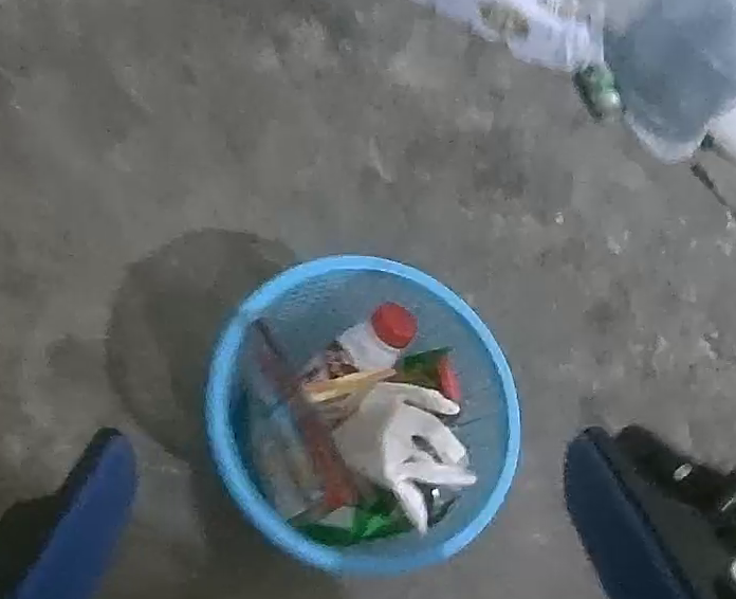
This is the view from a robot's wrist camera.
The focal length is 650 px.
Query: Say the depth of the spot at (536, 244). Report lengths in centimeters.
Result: The spot at (536, 244) sits about 91 centimeters away.
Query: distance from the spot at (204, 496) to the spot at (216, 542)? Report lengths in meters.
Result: Close to 0.05 meters.
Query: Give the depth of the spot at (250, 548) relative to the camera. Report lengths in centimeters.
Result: It's roughly 61 centimeters from the lens.
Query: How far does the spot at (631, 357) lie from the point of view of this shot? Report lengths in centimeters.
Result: Approximately 90 centimeters.
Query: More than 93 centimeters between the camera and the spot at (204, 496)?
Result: Nope.
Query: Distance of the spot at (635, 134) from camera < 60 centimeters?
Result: Nope.
